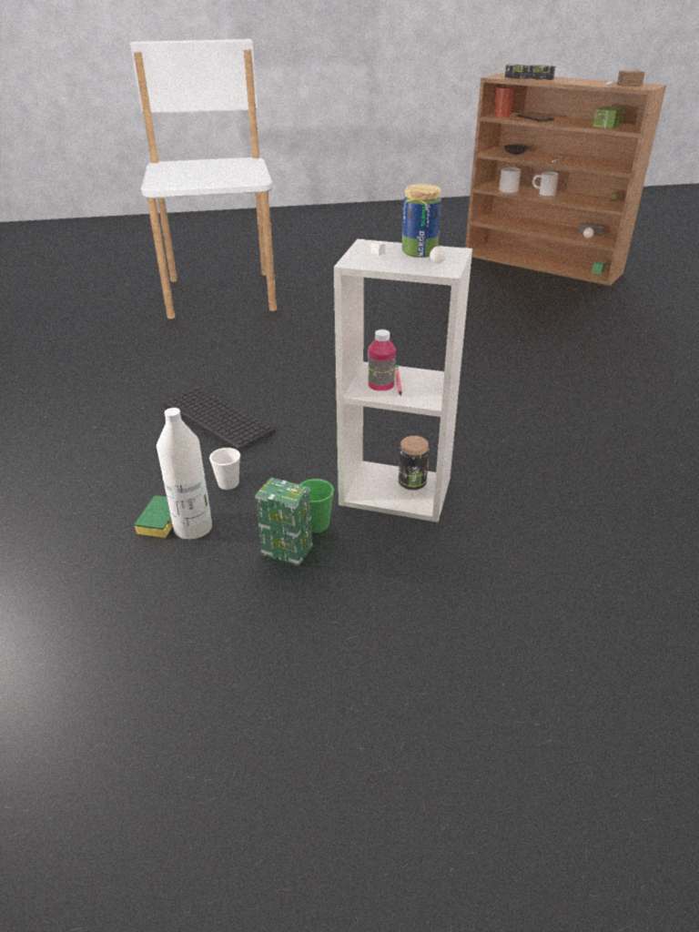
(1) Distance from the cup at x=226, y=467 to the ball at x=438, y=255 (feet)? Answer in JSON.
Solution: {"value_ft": 2.3}
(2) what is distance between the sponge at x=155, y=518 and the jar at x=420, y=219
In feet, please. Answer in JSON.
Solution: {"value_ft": 2.9}
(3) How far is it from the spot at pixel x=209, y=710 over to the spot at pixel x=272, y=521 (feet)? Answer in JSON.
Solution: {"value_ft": 1.3}
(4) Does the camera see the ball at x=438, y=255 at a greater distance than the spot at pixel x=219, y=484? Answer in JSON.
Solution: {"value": false}
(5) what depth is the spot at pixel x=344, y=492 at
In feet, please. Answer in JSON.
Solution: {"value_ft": 5.4}
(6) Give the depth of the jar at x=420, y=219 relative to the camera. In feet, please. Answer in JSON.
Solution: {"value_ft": 4.3}
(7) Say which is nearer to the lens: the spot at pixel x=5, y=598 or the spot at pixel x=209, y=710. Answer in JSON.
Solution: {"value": "spot at pixel x=209, y=710"}
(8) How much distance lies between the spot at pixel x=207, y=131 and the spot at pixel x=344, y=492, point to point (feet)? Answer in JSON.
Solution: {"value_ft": 8.7}
